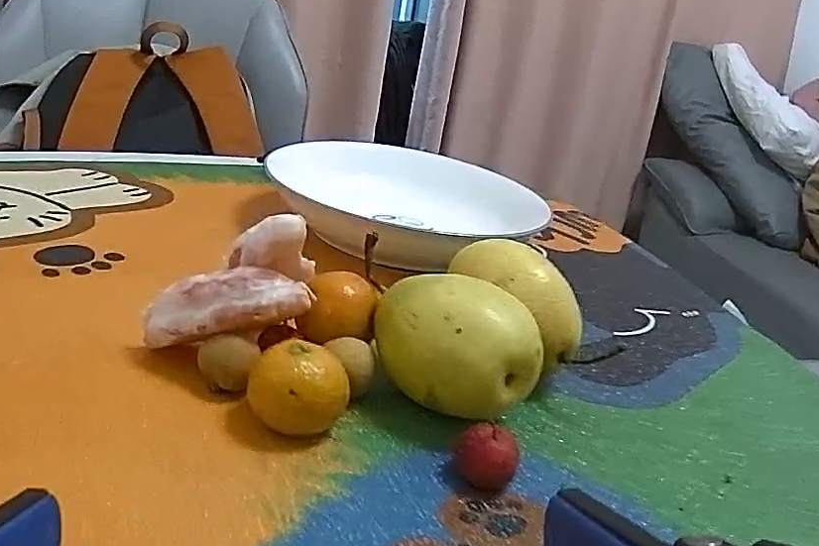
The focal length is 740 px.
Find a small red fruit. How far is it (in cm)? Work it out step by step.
Pixel: (487, 456)
Edges: (472, 484), (501, 426)
Size in pixels = sqrt((501 - 472)^2 + (484 - 426)^2) = 65 px
Physical size: about 2.5 cm
Depth = focal length * physical size / size in pixels = 740 * 2.5 / 65 = 28.5 cm
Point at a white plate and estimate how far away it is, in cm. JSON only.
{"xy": [425, 205], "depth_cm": 56.7}
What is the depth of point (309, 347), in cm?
29.1
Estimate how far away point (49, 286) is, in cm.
38.4
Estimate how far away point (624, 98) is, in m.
1.968
